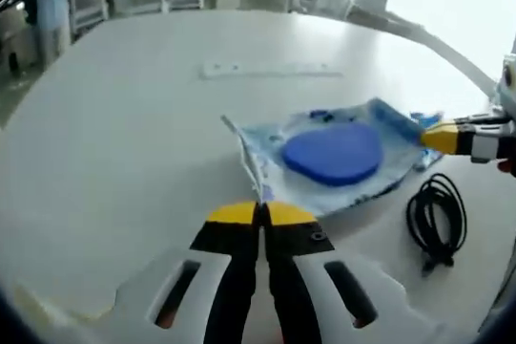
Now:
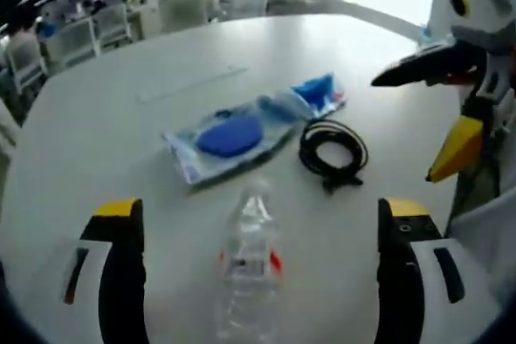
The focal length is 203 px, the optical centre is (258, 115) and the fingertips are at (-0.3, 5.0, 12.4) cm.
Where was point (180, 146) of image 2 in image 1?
[255, 153]
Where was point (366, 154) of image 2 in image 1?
[464, 235]
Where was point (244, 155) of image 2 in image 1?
[360, 186]
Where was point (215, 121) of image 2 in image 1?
[307, 125]
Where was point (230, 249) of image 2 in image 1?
out of view
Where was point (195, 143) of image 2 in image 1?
[278, 153]
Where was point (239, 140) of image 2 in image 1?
[350, 161]
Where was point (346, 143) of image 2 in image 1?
[449, 213]
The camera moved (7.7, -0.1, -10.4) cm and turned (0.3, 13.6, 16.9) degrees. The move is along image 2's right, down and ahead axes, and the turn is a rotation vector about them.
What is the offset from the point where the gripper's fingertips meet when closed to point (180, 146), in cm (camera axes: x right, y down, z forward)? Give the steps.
Match in image 1: (255, 153)
Lens distortion: too large to triangulate
Depth: about 27.8 cm
Right of the camera: about -11.4 cm
Down from the camera: about 4.5 cm
From the fingertips = (right, down, depth) - fingertips = (-11.4, 4.5, 27.8) - (-0.3, 5.0, 12.4) = (-11.1, -0.5, 15.4) cm
Between the fingers? no
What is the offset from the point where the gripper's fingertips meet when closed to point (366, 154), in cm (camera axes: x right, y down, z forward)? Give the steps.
Match in image 1: (464, 235)
Lens distortion: too large to triangulate
Depth: about 27.7 cm
Right of the camera: about 16.7 cm
Down from the camera: about 6.0 cm
From the fingertips = (right, down, depth) - fingertips = (16.7, 6.0, 27.7) - (-0.3, 5.0, 12.4) = (17.0, 1.0, 15.3) cm
Between the fingers? no
